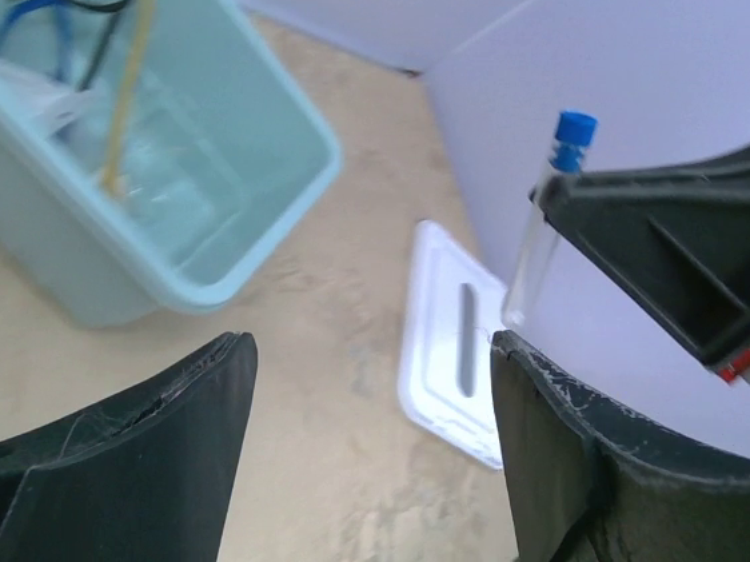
Which image half, left or right, should the arm drop a lid in so it is on the other side from the part of the teal bin near (232,155)? right
If I poke the blue-capped tube near (574,134) on its left side, will it slide toward the centre of the photo? no
Do you agree or disagree: the gripper isn't to the right of the blue-capped tube near (574,134) in the wrist camera image. agree
To hide the part of the teal bin near (232,155), which half of the photo should you cover, the left or right? left
